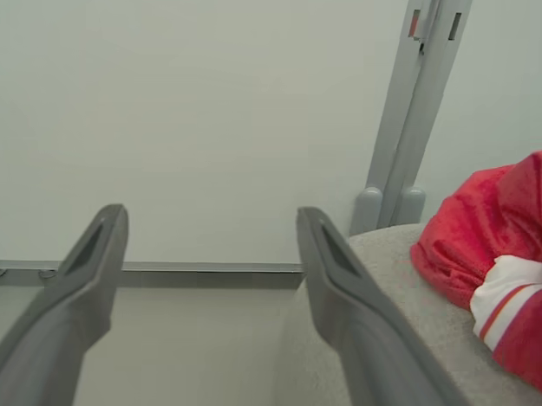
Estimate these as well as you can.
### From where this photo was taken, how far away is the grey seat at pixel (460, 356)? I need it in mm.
299 millimetres

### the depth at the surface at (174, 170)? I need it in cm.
64.3 centimetres

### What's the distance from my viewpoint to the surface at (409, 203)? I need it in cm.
72.4 centimetres

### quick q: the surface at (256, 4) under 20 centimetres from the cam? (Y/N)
N

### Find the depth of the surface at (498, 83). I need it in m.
0.647 metres

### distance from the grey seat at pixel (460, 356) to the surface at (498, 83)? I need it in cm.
48.2 centimetres

